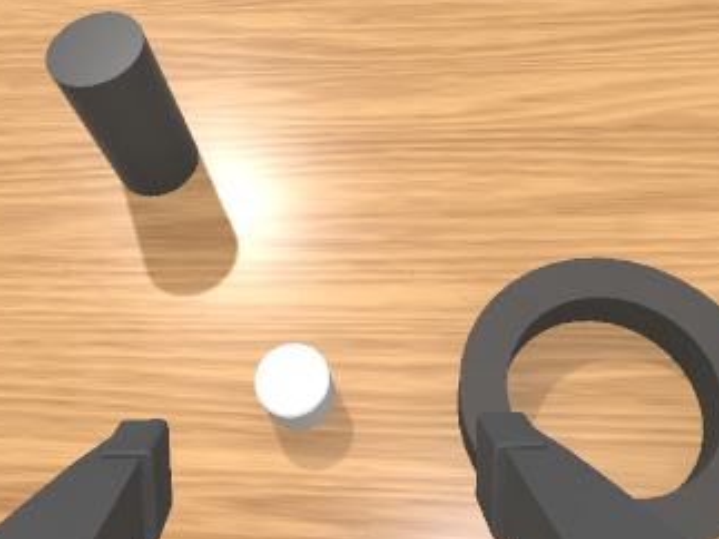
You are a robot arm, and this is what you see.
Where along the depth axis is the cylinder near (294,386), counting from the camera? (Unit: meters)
0.28 meters or so.

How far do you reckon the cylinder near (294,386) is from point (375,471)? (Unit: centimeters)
That's roughly 5 centimeters.

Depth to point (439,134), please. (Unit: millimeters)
About 358 millimeters from the camera.

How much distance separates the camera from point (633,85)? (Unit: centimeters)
Point (633,85) sits about 36 centimeters away.

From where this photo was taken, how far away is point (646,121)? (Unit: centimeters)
35 centimeters or so.

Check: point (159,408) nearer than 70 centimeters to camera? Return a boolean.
true

